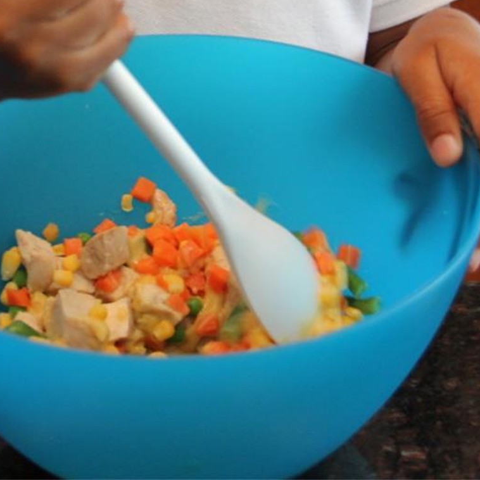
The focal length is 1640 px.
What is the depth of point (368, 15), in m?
1.01
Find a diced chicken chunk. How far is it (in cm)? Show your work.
Pixel: (36, 259)
Edges: (26, 231), (46, 288)
Size in pixels = sqrt((46 - 26)**2 + (288 - 231)**2) = 60 px
Physical size ~ 3.0 cm
Depth = focal length * physical size / size in pixels = 1640 * 3.0 / 60 = 82.0 cm
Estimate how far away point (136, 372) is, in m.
0.62
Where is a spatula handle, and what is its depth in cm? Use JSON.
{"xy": [116, 72], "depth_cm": 69.1}
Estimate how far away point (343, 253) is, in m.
0.84
